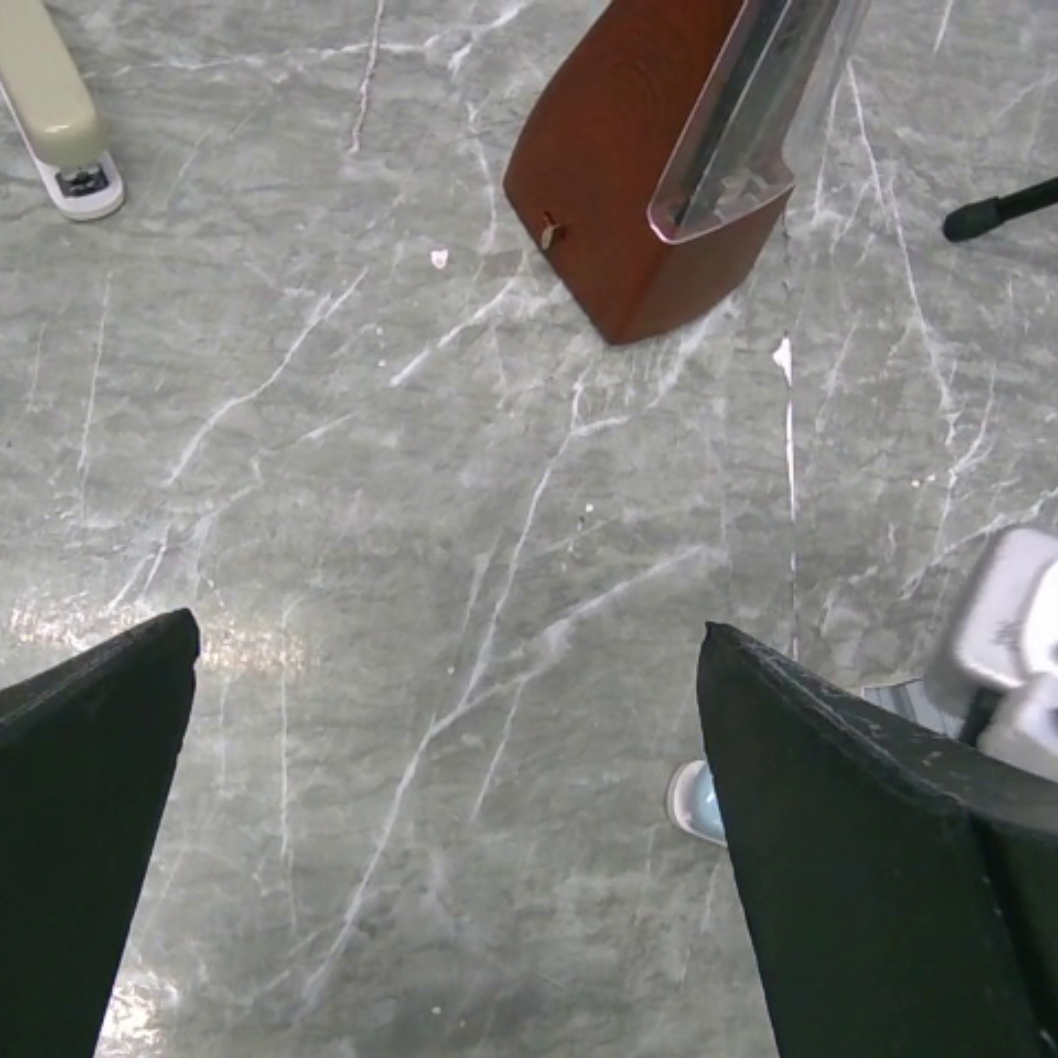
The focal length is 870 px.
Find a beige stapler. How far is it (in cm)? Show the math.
Pixel: (51, 104)
Edges: (15, 118), (85, 86)
Span in pixels = √((85 - 15)² + (118 - 86)²) = 77 px
Real span ≈ 2.9 cm
Distance from the camera = focal length × real span / span in pixels = 870 × 2.9 / 77 = 32.8 cm
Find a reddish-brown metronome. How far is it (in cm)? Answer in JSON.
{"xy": [649, 199], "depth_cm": 34.1}
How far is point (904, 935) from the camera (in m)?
0.076
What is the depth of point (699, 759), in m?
0.365
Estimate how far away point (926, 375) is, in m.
0.446
